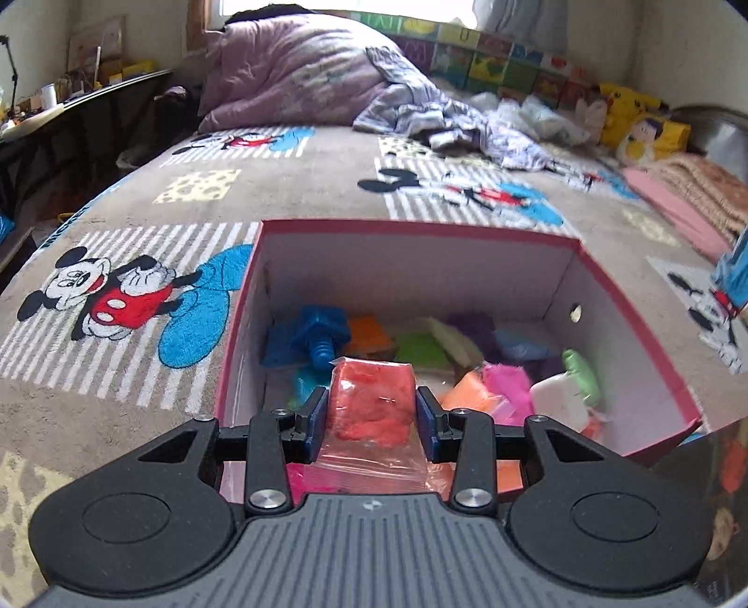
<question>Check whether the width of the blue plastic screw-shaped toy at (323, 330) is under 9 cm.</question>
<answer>Yes</answer>
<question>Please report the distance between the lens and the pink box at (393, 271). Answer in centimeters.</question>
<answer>28.6 cm</answer>
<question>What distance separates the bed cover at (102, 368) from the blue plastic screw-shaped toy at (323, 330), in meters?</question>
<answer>0.219 m</answer>
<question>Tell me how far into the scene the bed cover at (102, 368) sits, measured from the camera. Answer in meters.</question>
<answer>0.252 m</answer>
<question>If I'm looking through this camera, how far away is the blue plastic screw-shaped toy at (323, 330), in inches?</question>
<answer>9.6 in</answer>
